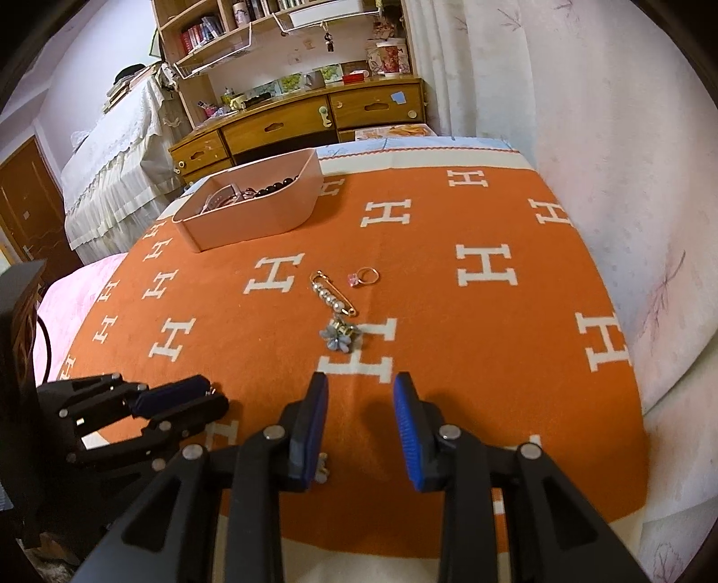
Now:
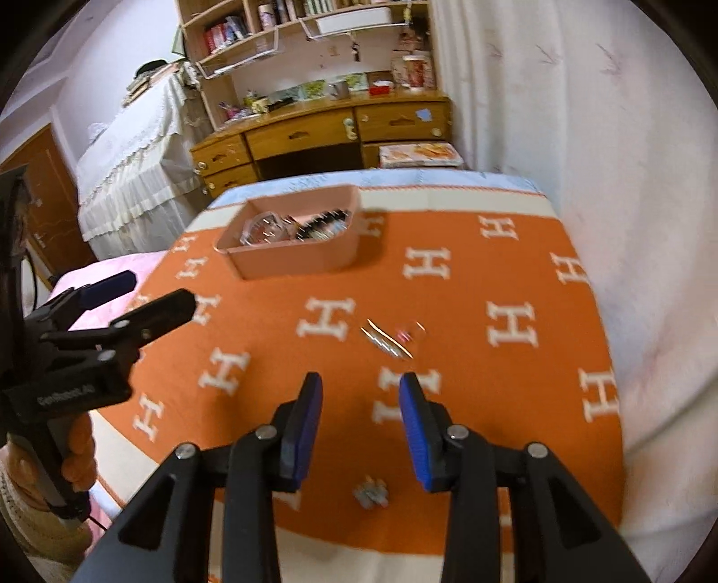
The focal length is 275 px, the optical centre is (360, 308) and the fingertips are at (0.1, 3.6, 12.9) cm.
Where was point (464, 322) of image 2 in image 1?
[427, 264]
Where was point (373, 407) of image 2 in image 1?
[316, 362]
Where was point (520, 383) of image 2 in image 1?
[499, 325]
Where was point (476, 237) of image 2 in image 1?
[442, 187]
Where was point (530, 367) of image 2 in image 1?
[509, 307]
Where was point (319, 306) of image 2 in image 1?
[269, 263]
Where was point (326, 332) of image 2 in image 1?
[271, 287]
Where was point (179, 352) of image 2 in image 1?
[136, 327]
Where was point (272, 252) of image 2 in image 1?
[222, 214]
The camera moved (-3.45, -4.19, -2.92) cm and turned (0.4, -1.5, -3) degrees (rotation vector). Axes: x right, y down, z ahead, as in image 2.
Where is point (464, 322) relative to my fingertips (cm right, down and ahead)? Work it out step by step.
In image 1: (427, 264)
Lens distortion: small
Corrected for the turn = (427, 264) rotated by (-0.4, 1.5, 3) degrees = (437, 269)
Parallax in y = 269 − 322 = -53 px
Pixels from centre = 269 − 308 = -39 px
Depth = (focal length × move down − pixels from centre × move ahead) ÷ parallax = (275 × (-4.19) − (-39) × (-2.92)) ÷ (-53) = (-1152.25 − 113.88) ÷ (-53) = -1266.13 ÷ (-53) = 23.9 cm
Right of the camera ≈ 9.5 cm
Down from the camera ≈ 1.2 cm
Offset = (right, down, depth) − fingertips = (9.5, 1.2, 23.9) − (0.1, 3.6, 12.9) = (9.4, -2.4, 11.0) cm
Would the fingertips close on that exact spot? no
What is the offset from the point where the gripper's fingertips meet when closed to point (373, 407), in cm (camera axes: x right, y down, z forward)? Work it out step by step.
In image 1: (316, 362)
Lens distortion: small
Corrected for the turn = (316, 362) rotated by (-0.4, 1.5, 3) degrees = (320, 362)
Parallax in x = 320 − 373 = -53 px
Pixels from centre = 320 − 360 = -40 px
Depth = (focal length × move right − pixels from centre × move ahead) ÷ parallax = (275 × (-3.45) − (-40) × (-2.92)) ÷ (-53) = (-948.75 − 116.8) ÷ (-53) = -1065.55 ÷ (-53) = 20.1 cm
Right of the camera ≈ 1.0 cm
Down from the camera ≈ 7.6 cm
Offset = (right, down, depth) − fingertips = (1.0, 7.6, 20.1) − (0.1, 3.6, 12.9) = (0.9, 4.0, 7.2) cm
Would the fingertips close on that exact spot? no
